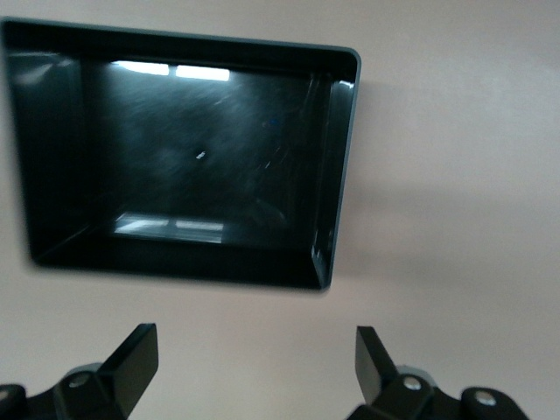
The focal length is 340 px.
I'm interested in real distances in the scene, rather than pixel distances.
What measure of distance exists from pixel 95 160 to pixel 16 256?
18.4cm

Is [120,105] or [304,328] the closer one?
[120,105]

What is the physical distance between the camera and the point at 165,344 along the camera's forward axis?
489 millimetres

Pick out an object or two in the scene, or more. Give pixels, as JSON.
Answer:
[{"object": "black box", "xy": [337, 167]}]

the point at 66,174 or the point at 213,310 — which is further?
the point at 213,310

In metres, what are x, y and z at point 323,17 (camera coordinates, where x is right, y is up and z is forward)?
(0.046, 0.215, 0.373)

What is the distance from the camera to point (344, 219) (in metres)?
0.44

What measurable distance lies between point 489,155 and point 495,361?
0.31 m

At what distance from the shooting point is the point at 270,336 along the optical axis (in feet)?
1.59

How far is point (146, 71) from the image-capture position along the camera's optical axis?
0.39 meters

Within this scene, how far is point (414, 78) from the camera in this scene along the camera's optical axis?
38.9 cm

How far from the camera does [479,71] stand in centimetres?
38.7

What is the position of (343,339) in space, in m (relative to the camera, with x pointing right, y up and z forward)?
(0.088, -0.183, 0.484)

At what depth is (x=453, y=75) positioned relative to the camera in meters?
0.39

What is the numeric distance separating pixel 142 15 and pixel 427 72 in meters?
0.33

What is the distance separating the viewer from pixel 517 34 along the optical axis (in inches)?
14.81

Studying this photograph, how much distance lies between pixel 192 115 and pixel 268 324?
297mm

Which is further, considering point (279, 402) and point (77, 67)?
point (279, 402)
